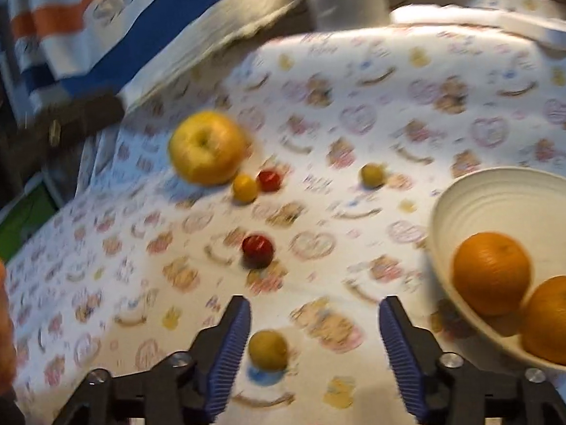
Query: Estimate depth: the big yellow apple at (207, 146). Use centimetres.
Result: 30.3 cm.
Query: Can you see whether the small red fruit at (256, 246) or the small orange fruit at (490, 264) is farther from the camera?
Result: The small red fruit.
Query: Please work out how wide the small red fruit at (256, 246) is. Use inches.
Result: 1.0 in.
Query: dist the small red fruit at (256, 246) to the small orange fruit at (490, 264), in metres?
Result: 0.159 m.
